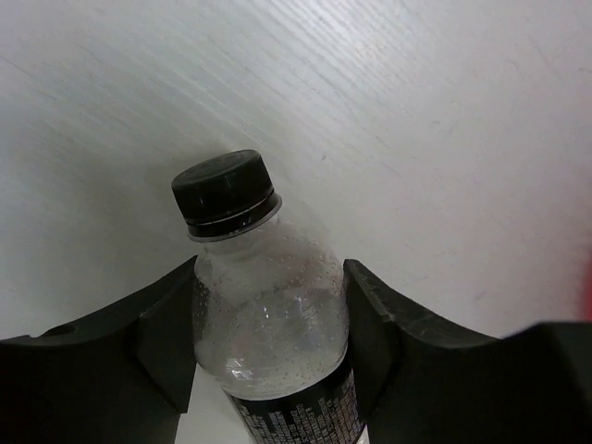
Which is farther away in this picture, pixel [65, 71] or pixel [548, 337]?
pixel [65, 71]
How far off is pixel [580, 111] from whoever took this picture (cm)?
16.2 cm
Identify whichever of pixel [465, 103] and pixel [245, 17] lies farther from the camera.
pixel [465, 103]
